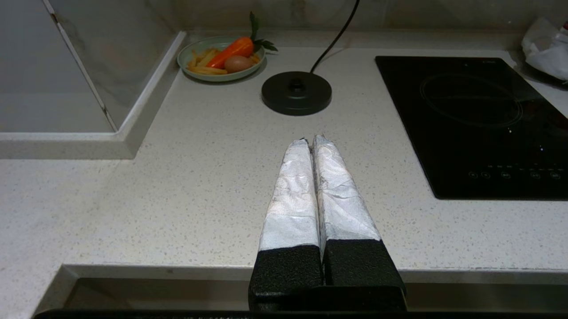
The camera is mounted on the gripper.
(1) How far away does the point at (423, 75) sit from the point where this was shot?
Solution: around 61.4 centimeters
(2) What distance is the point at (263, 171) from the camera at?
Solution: around 42.6 centimeters
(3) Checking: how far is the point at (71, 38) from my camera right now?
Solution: around 33.6 centimeters
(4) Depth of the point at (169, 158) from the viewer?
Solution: around 44.9 centimeters
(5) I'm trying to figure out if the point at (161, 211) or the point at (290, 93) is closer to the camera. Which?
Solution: the point at (161, 211)
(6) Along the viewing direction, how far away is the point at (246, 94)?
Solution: around 57.2 centimeters
